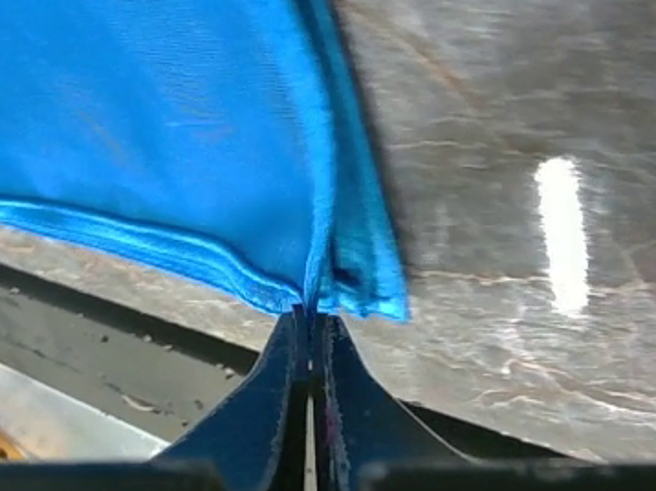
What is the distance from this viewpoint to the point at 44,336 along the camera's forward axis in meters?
0.369

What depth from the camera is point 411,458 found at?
0.076 metres

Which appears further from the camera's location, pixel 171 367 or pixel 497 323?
pixel 171 367

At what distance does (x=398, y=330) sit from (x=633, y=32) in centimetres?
10.4

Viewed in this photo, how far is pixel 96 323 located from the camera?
0.310 m

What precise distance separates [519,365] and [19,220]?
0.169 meters

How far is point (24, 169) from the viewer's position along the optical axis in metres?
0.218

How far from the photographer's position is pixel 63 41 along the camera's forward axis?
0.157m

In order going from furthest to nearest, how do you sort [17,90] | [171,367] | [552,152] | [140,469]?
1. [171,367]
2. [17,90]
3. [552,152]
4. [140,469]

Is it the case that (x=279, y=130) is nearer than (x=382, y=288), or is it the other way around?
(x=279, y=130)

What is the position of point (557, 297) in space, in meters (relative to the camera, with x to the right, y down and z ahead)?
(0.045, 0.010, 0.140)

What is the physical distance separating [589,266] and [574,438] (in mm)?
67

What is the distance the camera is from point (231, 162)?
0.522 ft

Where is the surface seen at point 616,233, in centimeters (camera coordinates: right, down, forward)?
(4.8, -0.2, 11.9)

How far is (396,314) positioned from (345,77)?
6.6 centimetres

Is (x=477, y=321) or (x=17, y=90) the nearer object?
(x=477, y=321)

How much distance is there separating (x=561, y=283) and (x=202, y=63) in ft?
0.265

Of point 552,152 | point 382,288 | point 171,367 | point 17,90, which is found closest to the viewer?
point 552,152

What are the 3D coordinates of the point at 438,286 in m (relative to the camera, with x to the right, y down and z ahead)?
(0.024, 0.009, 0.157)

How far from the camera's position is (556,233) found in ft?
0.414

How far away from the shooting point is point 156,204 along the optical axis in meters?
0.192

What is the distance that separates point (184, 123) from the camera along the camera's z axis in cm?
15.7

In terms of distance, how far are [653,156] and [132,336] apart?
23.7 centimetres
